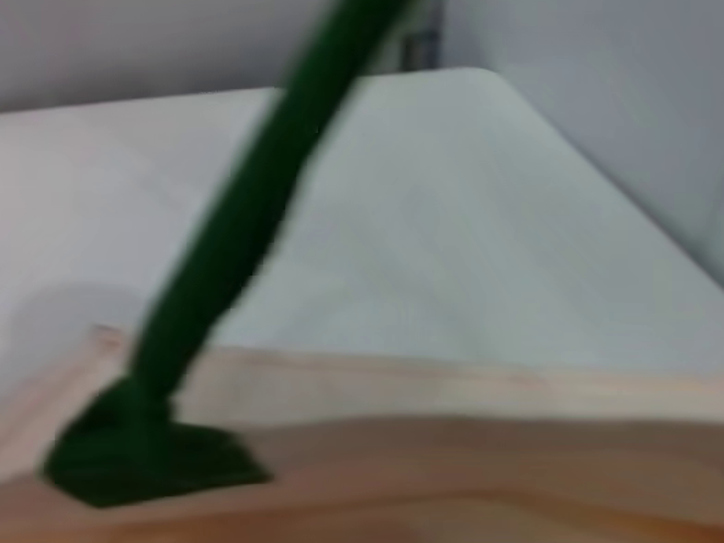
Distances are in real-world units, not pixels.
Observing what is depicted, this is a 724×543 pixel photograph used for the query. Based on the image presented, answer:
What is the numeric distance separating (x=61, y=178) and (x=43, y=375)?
0.188m

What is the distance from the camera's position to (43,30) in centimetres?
66.0

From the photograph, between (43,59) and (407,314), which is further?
(43,59)

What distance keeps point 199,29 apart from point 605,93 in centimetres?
34.5

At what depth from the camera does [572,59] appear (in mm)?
575

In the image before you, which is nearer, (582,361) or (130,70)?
(582,361)

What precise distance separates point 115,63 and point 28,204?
0.211m

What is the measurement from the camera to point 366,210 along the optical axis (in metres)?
0.531

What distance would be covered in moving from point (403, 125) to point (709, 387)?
311 mm

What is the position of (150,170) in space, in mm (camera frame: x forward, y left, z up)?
(565, 143, 68)

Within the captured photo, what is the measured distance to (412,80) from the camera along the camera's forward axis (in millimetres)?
682

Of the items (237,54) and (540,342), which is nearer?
(540,342)

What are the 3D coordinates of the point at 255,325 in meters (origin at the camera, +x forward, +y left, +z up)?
(0.441, 0.056, -0.029)

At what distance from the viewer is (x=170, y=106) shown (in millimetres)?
641

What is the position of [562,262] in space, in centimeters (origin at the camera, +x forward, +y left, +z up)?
(48.8, -11.8, 0.5)

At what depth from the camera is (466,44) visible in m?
0.722

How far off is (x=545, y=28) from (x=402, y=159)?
5.61 inches

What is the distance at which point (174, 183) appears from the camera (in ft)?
1.815

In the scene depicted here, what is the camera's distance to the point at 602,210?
0.531 m

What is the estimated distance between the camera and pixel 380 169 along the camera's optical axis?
571mm

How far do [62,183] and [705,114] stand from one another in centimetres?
39.5
